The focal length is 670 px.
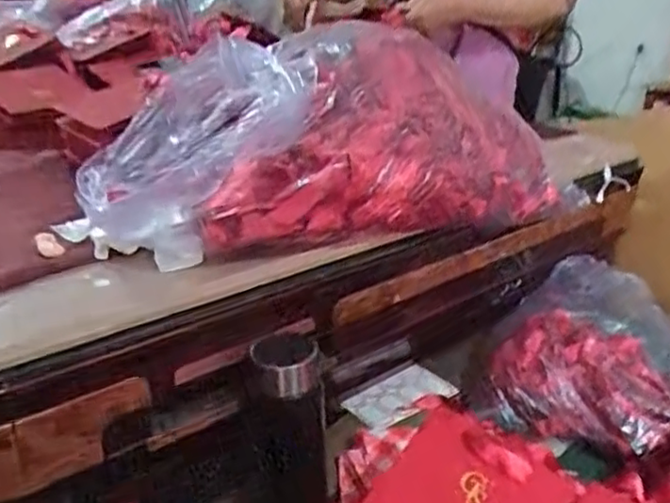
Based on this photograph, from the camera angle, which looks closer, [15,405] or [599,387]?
[15,405]

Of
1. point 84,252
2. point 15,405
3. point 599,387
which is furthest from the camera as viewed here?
point 599,387

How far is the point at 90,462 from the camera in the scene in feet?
1.756

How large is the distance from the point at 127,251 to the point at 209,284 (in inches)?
3.22

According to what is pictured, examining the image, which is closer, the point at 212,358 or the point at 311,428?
the point at 212,358

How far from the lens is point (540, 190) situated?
72.5 centimetres

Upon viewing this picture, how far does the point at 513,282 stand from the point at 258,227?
43.4 cm

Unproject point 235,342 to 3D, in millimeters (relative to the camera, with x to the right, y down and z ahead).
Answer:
(-85, 78, 572)

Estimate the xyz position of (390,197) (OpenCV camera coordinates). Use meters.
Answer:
(0.049, -0.048, 0.599)

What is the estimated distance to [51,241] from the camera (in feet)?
1.973

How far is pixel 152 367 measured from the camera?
20.77 inches

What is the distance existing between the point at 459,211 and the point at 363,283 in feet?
0.381

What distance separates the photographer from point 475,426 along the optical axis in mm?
614

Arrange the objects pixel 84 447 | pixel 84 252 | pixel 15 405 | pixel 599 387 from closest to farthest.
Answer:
pixel 15 405 < pixel 84 447 < pixel 84 252 < pixel 599 387

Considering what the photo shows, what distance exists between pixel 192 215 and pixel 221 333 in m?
0.102

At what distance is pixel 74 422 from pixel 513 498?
0.354 metres

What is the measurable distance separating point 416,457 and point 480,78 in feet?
2.662

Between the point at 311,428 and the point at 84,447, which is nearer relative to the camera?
the point at 84,447

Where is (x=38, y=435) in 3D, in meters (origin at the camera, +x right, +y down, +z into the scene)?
(-0.218, 0.135, 0.490)

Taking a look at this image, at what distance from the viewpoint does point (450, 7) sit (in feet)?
3.348

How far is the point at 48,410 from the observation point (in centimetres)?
48.2

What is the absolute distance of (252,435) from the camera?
1.997 feet

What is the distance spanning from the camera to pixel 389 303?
2.247 ft
